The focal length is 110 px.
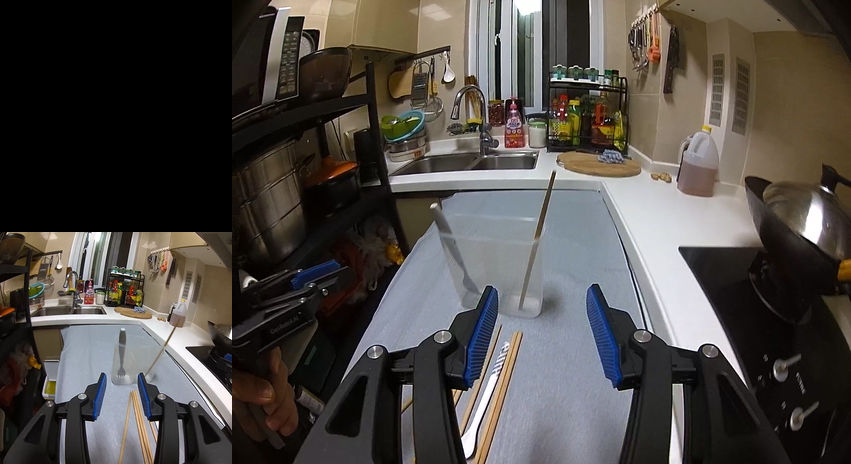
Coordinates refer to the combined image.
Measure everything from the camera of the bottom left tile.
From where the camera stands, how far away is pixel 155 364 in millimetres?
339

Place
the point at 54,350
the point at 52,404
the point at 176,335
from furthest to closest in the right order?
the point at 54,350 > the point at 176,335 > the point at 52,404

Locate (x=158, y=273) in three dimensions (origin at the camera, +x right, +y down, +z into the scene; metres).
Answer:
(0.398, -0.715, 0.829)

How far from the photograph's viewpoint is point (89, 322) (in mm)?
723

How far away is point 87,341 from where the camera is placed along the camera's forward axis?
0.549 m

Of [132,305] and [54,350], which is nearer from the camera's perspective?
[54,350]

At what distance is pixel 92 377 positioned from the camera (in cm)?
36.3

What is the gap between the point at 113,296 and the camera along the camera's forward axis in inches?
41.44

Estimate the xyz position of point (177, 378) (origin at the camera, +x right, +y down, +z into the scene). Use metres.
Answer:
(0.250, 0.126, 0.390)

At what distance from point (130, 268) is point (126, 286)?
0.307 m

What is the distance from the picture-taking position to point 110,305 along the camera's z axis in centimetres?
110.1

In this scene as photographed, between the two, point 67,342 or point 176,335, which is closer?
point 67,342

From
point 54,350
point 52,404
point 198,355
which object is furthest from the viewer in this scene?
point 54,350

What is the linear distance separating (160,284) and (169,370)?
2.661 ft

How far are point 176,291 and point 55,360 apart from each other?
4.036ft

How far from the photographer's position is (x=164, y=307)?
0.915 metres

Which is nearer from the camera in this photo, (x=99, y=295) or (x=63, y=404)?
(x=63, y=404)

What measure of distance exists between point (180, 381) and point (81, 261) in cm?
148.6

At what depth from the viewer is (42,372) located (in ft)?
2.534

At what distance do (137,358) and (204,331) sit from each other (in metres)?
0.891

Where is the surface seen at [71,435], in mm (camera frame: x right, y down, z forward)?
(-26, 47, 43)

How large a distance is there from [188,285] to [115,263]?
88.2 centimetres

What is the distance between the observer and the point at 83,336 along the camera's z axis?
0.594m
